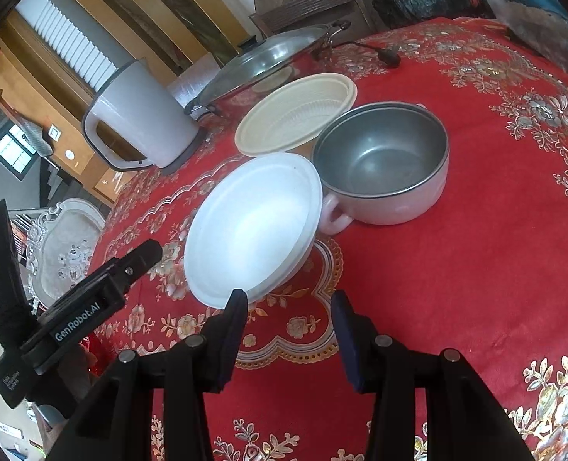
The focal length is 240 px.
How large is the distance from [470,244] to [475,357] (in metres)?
0.074

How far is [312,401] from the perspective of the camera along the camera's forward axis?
12.5 centimetres

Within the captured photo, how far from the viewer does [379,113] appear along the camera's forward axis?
0.560 feet

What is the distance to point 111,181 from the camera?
1038mm

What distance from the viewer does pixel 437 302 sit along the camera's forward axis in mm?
119

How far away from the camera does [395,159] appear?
17.7cm

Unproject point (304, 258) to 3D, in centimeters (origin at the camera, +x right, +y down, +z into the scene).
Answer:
(1.2, 1.6, 13.7)

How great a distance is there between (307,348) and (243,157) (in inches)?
10.12

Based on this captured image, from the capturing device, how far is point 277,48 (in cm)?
36.3

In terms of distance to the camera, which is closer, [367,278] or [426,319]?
[426,319]

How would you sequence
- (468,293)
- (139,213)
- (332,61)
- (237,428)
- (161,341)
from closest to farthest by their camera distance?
(468,293) < (237,428) < (161,341) < (332,61) < (139,213)

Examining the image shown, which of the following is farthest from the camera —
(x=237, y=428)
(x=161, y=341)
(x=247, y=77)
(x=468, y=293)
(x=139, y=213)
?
(x=139, y=213)

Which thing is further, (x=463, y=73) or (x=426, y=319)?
(x=463, y=73)

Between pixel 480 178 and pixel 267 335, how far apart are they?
0.208m

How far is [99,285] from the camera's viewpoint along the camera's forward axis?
0.093m

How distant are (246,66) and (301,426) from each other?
53.8 centimetres

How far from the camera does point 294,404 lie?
0.128 metres

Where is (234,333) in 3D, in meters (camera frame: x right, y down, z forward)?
(-0.021, 0.042, 0.090)

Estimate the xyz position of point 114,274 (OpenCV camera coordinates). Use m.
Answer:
(-0.099, 0.025, 0.112)

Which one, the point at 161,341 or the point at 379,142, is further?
the point at 161,341

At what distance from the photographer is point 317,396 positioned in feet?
0.412

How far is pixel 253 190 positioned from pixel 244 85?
0.162 meters

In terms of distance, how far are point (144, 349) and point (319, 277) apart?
0.234m
